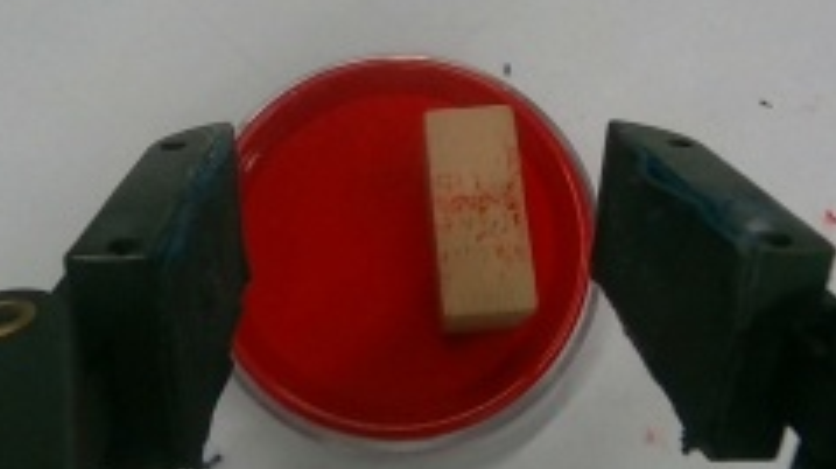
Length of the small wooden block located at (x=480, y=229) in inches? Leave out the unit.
1.5

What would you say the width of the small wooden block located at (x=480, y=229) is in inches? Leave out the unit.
0.6

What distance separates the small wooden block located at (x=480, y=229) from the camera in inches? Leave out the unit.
5.1

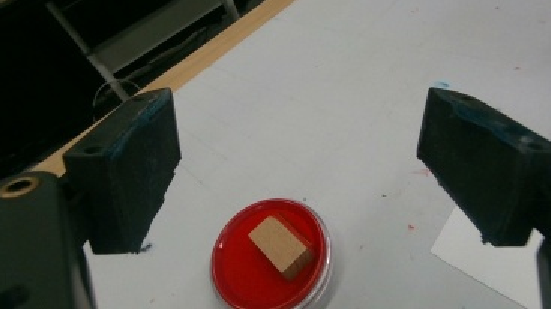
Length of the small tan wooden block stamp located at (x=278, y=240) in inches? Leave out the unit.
1.4

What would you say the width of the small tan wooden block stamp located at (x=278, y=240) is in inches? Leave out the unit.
0.9

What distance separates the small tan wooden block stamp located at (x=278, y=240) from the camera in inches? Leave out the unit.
7.5

